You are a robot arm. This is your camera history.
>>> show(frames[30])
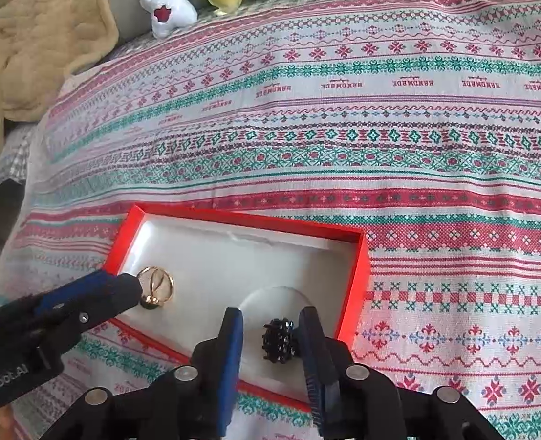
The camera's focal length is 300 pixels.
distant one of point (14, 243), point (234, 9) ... point (234, 9)
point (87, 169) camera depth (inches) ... 13.6
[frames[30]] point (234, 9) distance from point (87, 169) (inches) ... 15.7
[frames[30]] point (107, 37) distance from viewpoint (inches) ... 22.3
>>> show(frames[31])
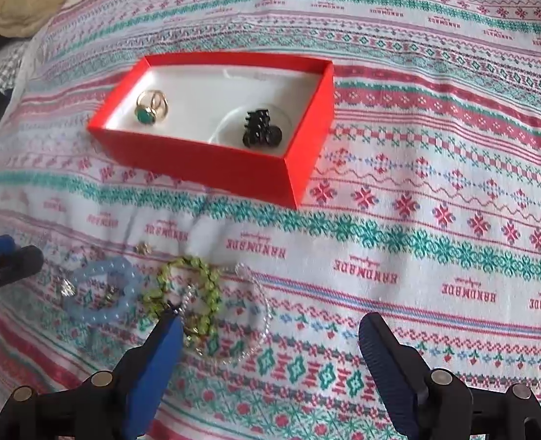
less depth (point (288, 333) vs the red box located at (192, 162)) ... point (288, 333)
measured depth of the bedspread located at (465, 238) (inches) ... 6.7
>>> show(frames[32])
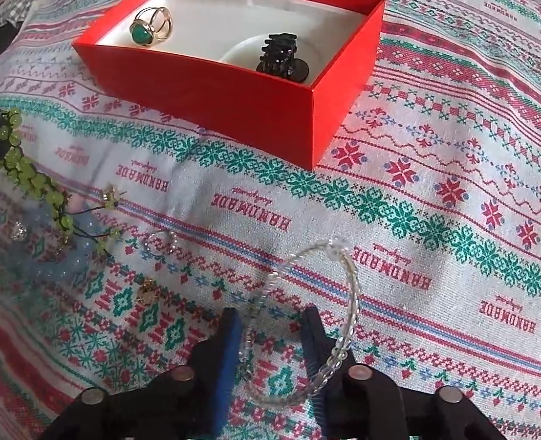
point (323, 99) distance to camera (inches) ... 4.3
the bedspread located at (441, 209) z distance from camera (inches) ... 5.2
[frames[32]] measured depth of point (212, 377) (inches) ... 2.9
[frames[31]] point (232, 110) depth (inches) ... 8.1
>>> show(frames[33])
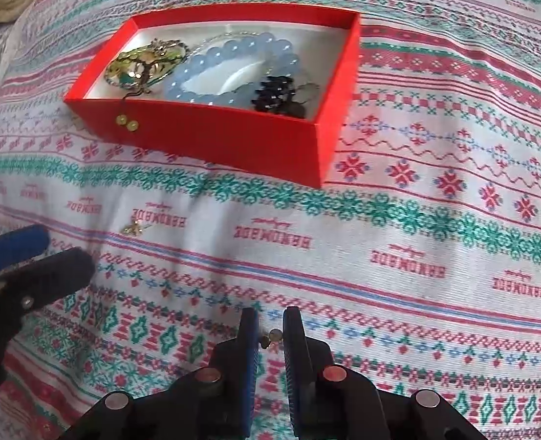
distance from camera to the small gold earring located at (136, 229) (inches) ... 6.8
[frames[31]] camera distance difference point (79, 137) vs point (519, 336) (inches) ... 5.2
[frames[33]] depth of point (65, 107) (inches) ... 8.6
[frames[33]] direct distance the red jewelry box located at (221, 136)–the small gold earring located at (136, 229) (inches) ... 3.1
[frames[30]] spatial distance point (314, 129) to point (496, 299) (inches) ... 7.7
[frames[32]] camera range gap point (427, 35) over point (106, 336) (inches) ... 1.7
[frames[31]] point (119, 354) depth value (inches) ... 6.6
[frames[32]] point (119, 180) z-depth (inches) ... 6.3
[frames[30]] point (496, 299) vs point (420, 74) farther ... point (420, 74)
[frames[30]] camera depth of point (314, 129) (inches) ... 10.0
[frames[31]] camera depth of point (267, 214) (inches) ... 8.0
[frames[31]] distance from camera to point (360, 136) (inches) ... 8.5
